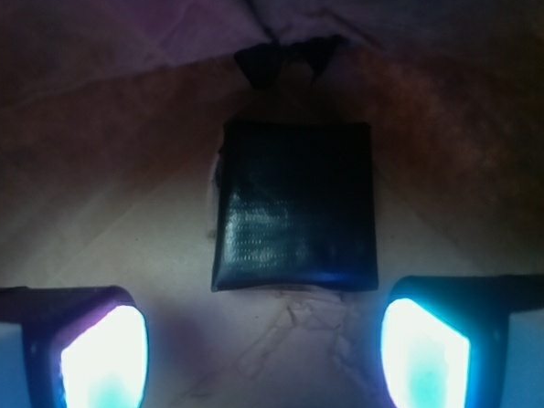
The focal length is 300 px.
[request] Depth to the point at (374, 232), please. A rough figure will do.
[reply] around 8 cm
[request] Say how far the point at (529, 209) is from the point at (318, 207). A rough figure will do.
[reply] around 7 cm
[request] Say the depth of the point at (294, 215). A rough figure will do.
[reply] around 8 cm
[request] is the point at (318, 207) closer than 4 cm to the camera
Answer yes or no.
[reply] no
